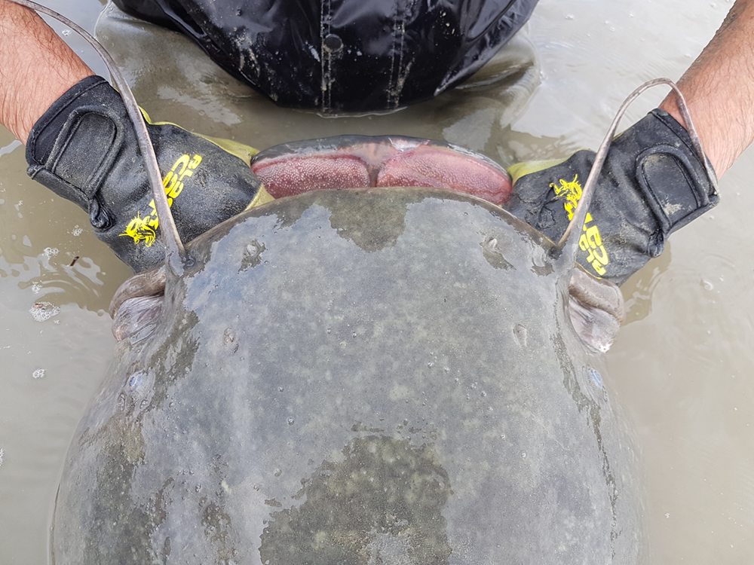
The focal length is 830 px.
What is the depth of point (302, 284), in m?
0.421
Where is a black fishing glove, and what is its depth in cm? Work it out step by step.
Location: (119, 174)
Endpoints: (31, 133), (257, 203)
Size in pixels = sqrt((257 - 31)**2 + (203 - 133)**2) = 237 px
Real size ~ 15.5 cm
Depth = focal length * real size / size in pixels = 830 * 15.5 / 237 = 54.3 cm
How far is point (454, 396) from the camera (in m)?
0.398
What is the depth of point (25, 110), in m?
0.566
